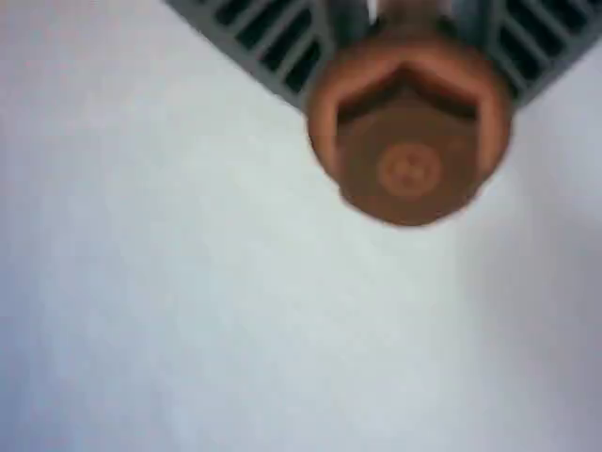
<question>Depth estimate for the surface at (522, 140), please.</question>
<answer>15.3cm.</answer>
